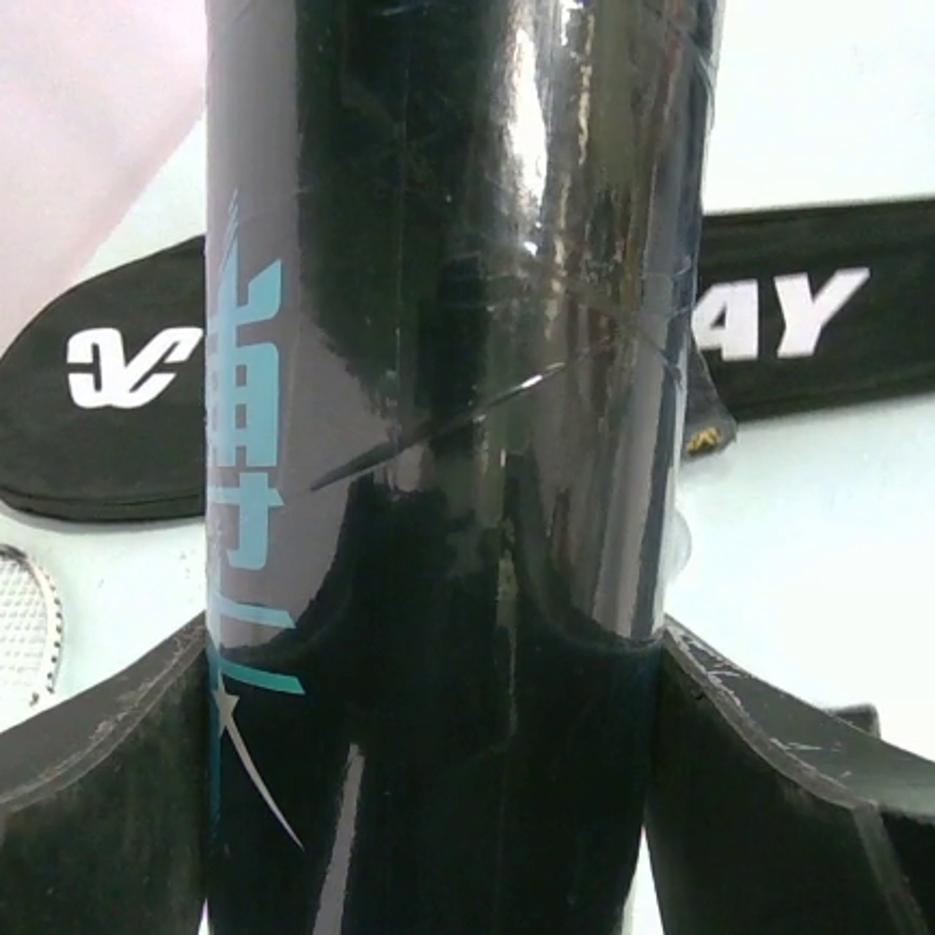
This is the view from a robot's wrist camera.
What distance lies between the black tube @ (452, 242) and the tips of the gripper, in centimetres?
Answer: 7.5 centimetres
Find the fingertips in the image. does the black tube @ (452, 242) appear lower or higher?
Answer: higher
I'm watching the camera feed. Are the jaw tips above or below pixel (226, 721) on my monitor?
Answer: above
